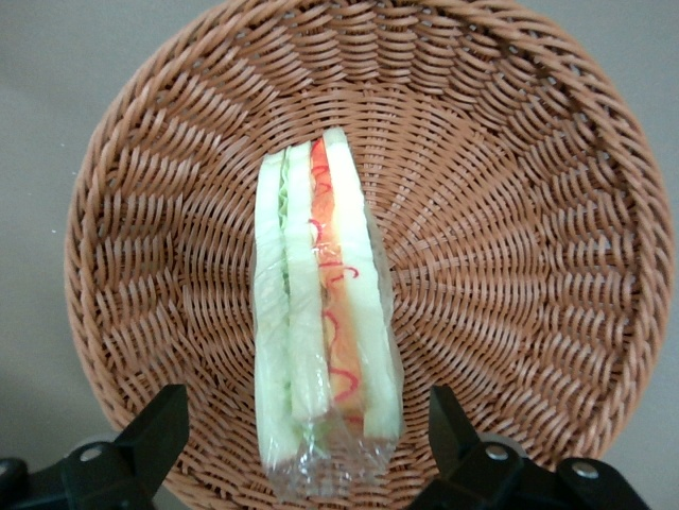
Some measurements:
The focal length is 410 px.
Input: Guess how far the sandwich @ (318, 328) is from the lens. A rough figure will do.
Output: I'd say 147 mm.
Input: Determine whether pixel (266, 88) is positioned farther from the camera than pixel (483, 468).
Output: Yes.
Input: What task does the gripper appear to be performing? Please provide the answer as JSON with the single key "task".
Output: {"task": "picking up a wrapped sandwich from a wicker basket or placing it there"}
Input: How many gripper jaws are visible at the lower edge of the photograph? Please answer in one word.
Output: Two
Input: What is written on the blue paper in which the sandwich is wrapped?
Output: The sandwich is wrapped in clear plastic rather than blue paper.
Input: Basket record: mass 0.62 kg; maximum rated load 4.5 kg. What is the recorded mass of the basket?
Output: The recorded mass of the basket is 0.62 kg.
